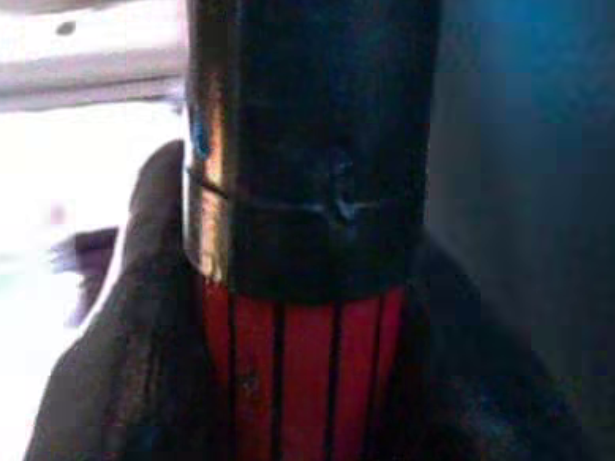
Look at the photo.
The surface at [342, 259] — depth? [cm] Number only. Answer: 5.8
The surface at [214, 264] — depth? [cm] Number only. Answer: 6.0
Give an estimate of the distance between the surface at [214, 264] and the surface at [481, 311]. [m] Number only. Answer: 0.028
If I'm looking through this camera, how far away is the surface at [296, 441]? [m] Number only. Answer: 0.065
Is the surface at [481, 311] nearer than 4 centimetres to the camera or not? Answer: no
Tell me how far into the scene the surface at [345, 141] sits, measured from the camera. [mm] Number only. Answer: 56
